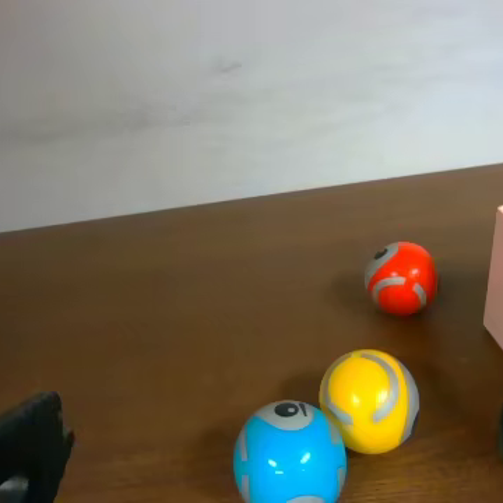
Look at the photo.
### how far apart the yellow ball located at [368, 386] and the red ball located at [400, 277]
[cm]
12.0 cm

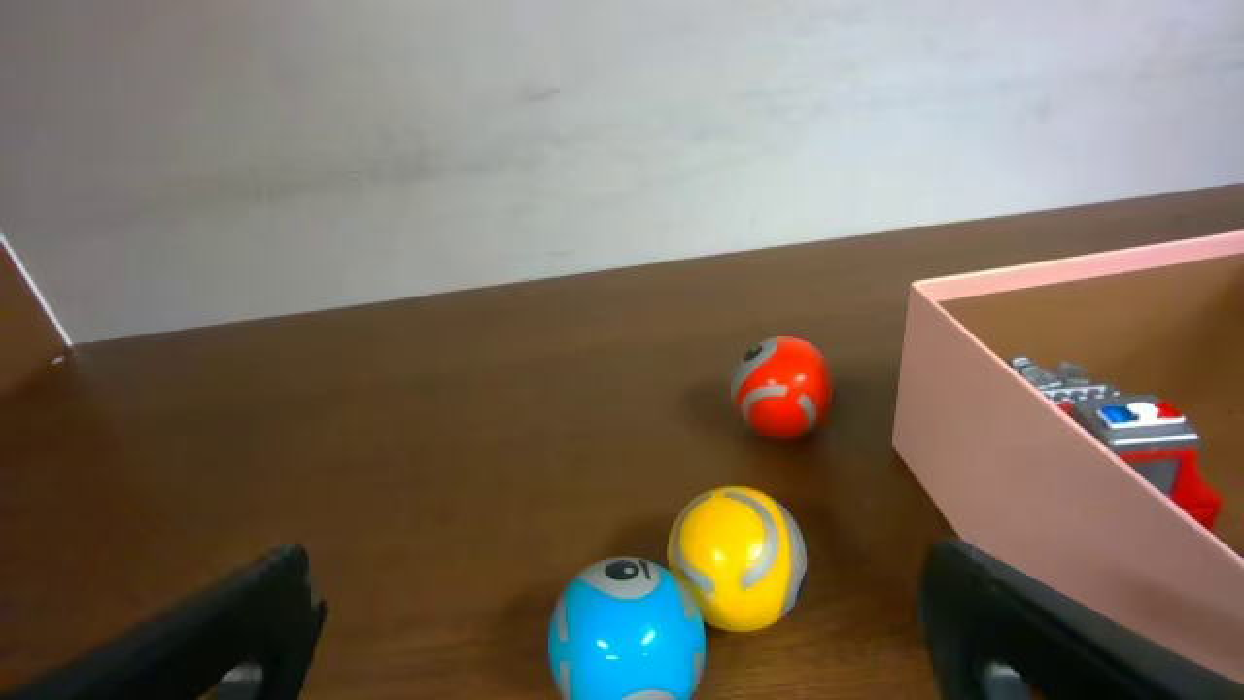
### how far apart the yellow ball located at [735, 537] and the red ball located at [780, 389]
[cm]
12.0 cm

